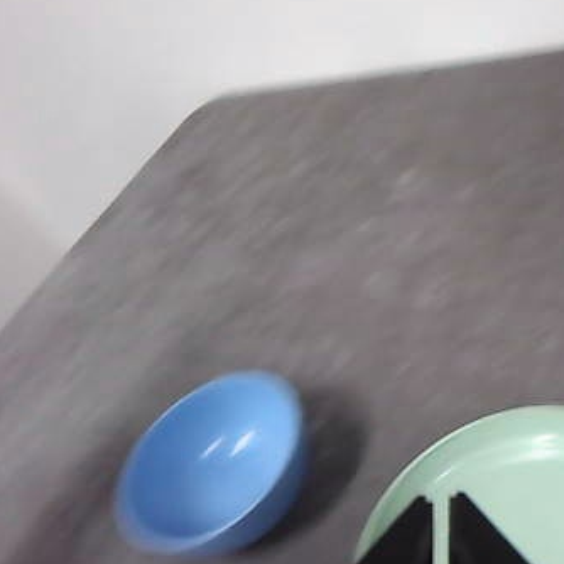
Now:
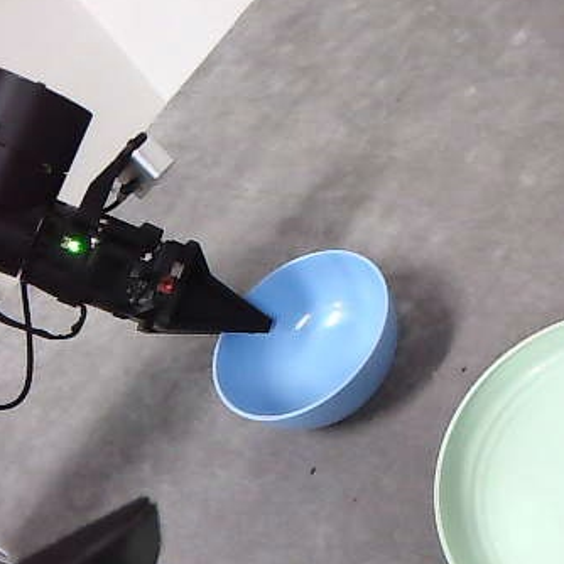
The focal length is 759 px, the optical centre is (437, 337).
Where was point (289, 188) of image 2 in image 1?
[194, 323]
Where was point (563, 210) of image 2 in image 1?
[459, 325]
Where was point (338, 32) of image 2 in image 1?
[238, 179]
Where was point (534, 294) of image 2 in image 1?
[438, 404]
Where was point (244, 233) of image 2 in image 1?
[149, 369]
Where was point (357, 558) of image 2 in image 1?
out of view
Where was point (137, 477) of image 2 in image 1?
out of view
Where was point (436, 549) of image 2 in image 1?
out of view
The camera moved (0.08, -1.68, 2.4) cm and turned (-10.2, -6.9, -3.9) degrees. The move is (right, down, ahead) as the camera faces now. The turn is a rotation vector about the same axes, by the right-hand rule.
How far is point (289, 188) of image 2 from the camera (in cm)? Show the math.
Match in image 1: (194, 323)
Lens distortion: small
Without the rotation = (194, 323) rotated by (10.2, 6.9, 3.9) degrees = (294, 175)
Shift in y = 175 − 188 = -13 px
Pixels from centre = 175 − 337 = -162 px
Depth = (focal length × move down − pixels from centre × move ahead) ÷ shift = (759 × (-1.68) − (-162) × 2.4) ÷ (-13) = (-1275.12 − (-388.8)) ÷ (-13) = -886.32 ÷ (-13) = 68.2 cm
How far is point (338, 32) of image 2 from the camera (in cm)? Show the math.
Match in image 1: (238, 179)
Lens distortion: small
Without the rotation = (238, 179) rotated by (10.2, 6.9, 3.9) degrees = (341, 26)
Shift in y = 26 − 32 = -6 px, too small to triangulate
Estimated depth ≈ 81.2 cm
